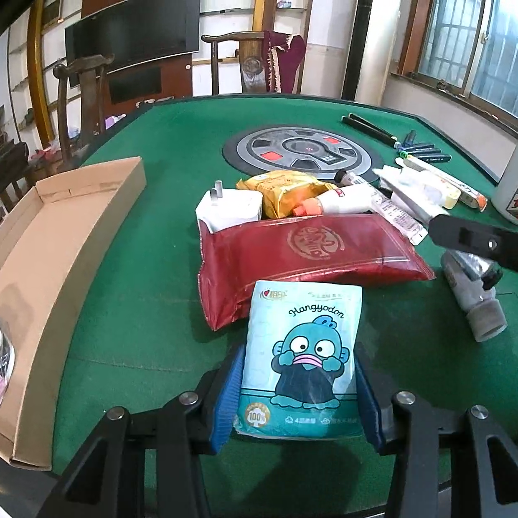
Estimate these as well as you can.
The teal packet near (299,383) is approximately 4.6 centimeters in width.
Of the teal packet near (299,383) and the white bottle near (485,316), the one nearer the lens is the teal packet.
